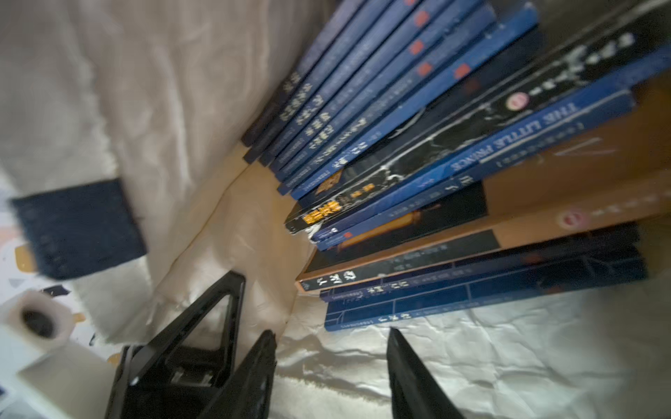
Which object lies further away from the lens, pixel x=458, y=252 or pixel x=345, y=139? Pixel x=345, y=139.
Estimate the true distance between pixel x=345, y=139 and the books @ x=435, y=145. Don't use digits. Seven centimetres.
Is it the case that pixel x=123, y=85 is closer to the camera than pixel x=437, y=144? Yes.
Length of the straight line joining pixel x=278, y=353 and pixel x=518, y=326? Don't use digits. Nineteen centimetres.
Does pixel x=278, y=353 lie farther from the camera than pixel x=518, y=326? Yes.
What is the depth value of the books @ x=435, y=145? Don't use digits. Thirteen centimetres.
